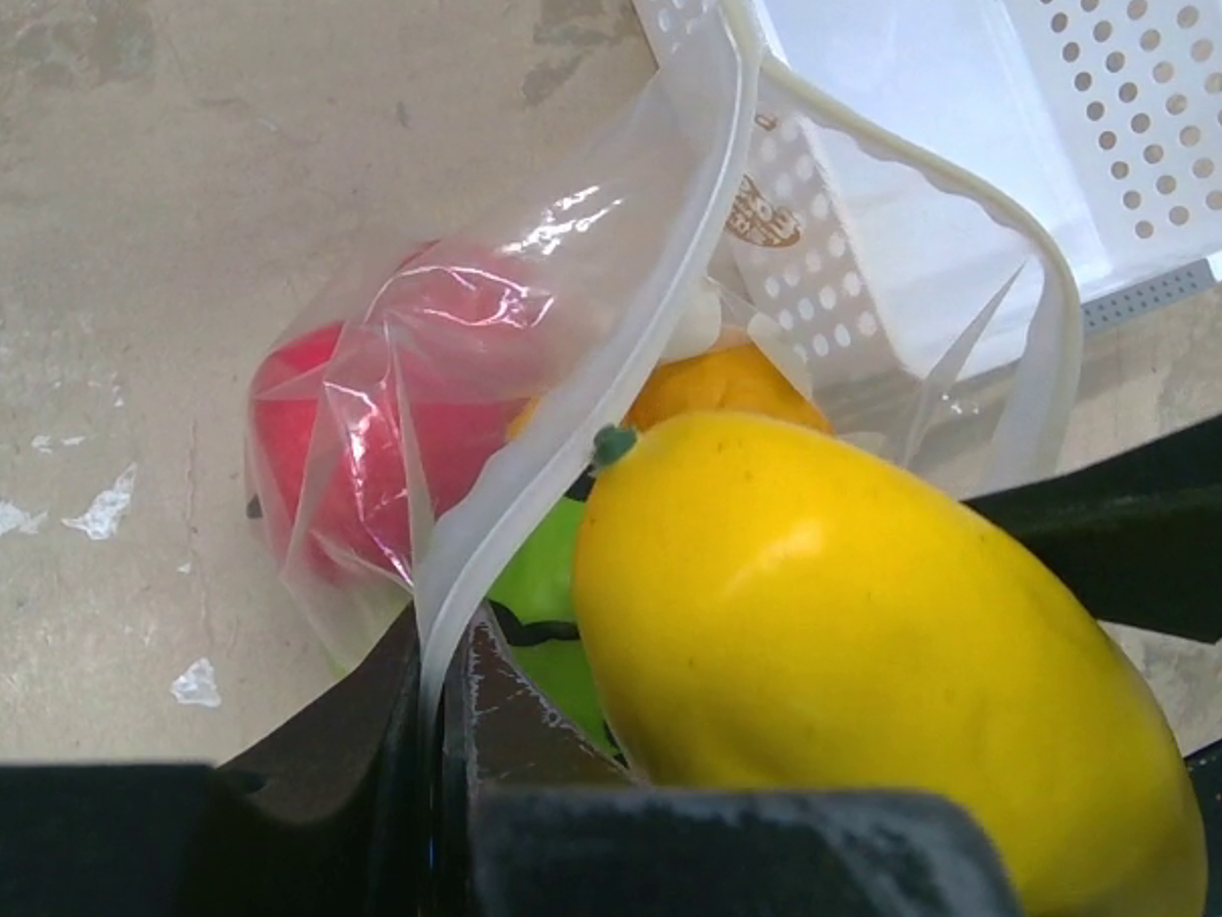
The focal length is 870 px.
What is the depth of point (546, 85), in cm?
36.4
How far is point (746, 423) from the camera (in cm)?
11.3
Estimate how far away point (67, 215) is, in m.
0.316
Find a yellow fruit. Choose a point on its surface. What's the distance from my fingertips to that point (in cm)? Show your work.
Where the fingertips would meet: pixel (449, 605), depth ≈ 14.8 cm
Yellow fruit: pixel (859, 659), depth ≈ 9.7 cm
Ahead = object depth - fingertip depth = 9.7 - 14.8 = -5.1 cm
Right of the fingertips ≈ 4.9 cm
Down from the fingertips ≈ -0.2 cm
Distance = sqrt(ahead^2 + right^2 + down^2) = sqrt((-5.1)^2 + 4.9^2 + (-0.2)^2) = 7.1 cm
